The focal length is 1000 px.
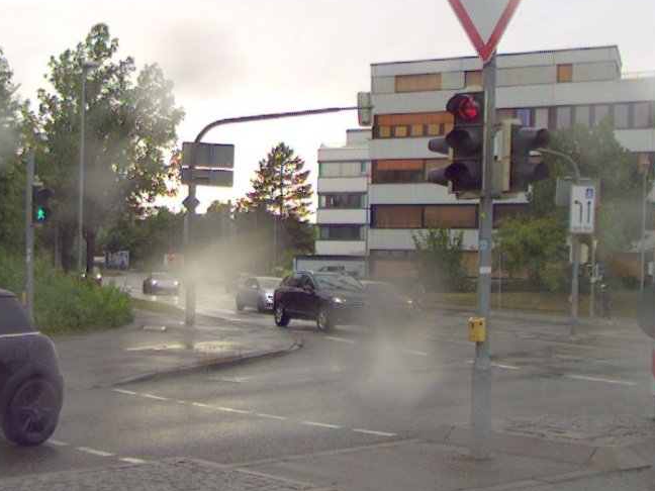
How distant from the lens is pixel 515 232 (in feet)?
205

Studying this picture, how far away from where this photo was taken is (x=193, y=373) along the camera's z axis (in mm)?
15236

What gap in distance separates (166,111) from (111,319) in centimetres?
2366

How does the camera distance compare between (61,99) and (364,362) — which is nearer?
(364,362)

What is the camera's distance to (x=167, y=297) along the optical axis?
122 ft

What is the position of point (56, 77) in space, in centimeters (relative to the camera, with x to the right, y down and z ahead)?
(-1358, -822, 4885)

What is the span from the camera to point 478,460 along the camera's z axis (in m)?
8.77

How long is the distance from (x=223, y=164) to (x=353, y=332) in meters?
7.07

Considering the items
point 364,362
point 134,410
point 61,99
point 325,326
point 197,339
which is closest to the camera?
point 134,410

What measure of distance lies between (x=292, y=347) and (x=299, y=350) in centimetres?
18

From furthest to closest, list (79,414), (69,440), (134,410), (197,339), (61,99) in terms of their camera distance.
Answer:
(61,99)
(197,339)
(134,410)
(79,414)
(69,440)

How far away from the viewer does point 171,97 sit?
49985 mm

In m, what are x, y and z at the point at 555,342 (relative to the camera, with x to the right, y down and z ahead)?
(2.35, 1.01, 11.38)

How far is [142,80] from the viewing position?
47.5m

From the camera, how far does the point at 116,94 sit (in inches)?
1808

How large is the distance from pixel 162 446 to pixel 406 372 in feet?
28.0

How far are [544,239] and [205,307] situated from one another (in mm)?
31979

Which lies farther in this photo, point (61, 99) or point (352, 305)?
point (61, 99)

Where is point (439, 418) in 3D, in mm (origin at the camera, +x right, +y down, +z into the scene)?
(1035, 1627, 10105)

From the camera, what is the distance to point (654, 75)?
7087cm

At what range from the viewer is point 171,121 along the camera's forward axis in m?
46.5

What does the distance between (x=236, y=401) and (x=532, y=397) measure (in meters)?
4.18

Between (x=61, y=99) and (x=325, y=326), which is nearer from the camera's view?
(x=325, y=326)
